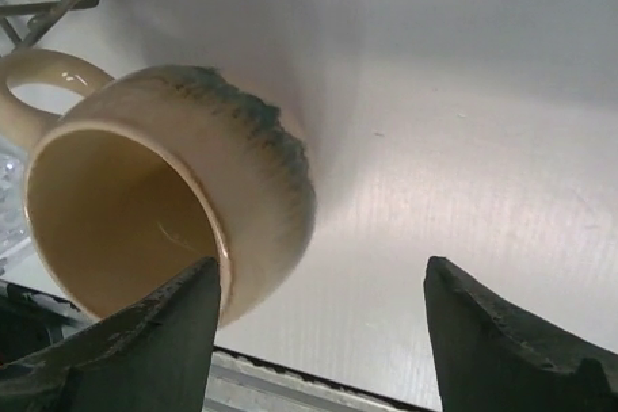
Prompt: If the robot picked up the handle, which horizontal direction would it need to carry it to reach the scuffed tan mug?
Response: right

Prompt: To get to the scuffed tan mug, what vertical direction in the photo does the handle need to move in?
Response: down

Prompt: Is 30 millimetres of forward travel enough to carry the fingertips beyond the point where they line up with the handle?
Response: no

